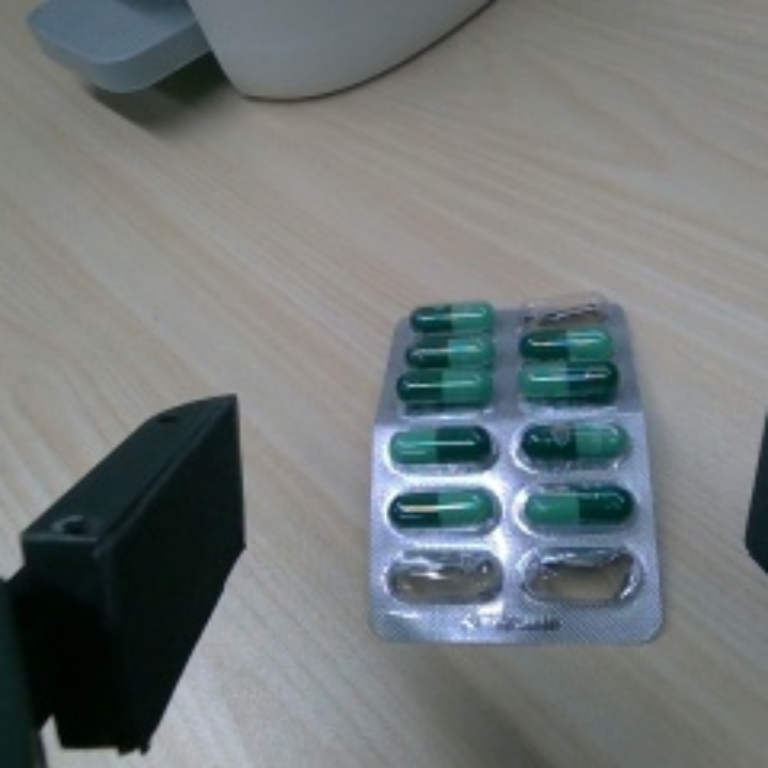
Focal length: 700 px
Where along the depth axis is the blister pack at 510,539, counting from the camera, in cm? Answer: I'd say 13.8 cm.
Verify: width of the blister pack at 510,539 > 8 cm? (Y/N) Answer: N
